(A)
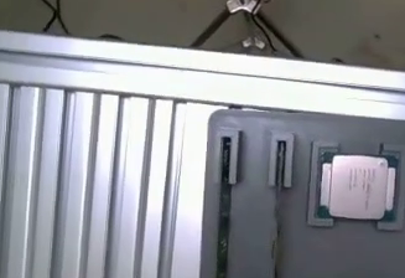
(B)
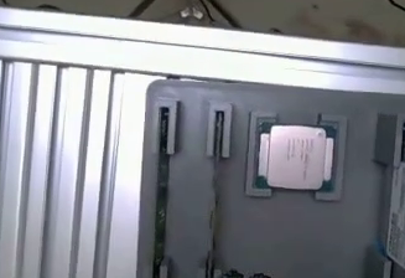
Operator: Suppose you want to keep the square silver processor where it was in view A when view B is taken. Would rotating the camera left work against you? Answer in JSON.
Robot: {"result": "no"}
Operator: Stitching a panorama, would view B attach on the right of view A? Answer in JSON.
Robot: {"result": "yes"}
